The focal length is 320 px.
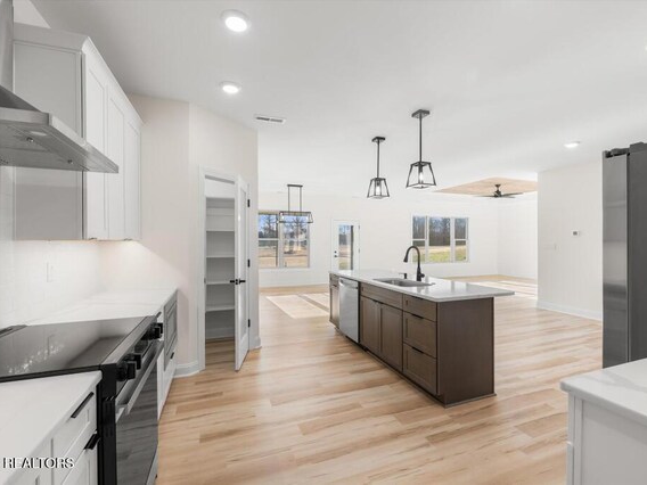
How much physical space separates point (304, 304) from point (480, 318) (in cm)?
466

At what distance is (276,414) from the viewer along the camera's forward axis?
8.52 ft

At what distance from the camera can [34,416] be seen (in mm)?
922

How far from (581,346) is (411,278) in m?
2.44

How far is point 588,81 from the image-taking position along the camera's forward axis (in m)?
2.82

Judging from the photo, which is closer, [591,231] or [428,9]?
[428,9]

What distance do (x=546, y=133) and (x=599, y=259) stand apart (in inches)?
107

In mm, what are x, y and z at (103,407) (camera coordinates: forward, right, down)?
(1190, -789, 591)

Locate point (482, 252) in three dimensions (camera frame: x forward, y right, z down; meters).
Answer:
(11.87, 5.94, 0.36)

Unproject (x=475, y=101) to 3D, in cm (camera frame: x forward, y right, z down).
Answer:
(328, 157, -145)

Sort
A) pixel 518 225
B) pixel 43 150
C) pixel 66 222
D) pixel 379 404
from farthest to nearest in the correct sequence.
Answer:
pixel 518 225 → pixel 379 404 → pixel 66 222 → pixel 43 150

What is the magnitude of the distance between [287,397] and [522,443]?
1821mm

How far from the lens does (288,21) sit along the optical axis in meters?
2.11

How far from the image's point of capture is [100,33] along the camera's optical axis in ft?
7.54

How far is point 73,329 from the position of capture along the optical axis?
1.76m

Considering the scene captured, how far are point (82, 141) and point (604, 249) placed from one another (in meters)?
2.39

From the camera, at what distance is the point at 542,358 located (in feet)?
12.3

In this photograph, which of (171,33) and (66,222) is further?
(171,33)

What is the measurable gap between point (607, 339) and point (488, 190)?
8.31 meters

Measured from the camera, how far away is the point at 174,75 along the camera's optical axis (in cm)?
286

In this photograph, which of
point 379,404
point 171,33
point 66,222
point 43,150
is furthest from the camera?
point 379,404

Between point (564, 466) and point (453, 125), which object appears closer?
point (564, 466)

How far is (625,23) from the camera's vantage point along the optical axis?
2.04m
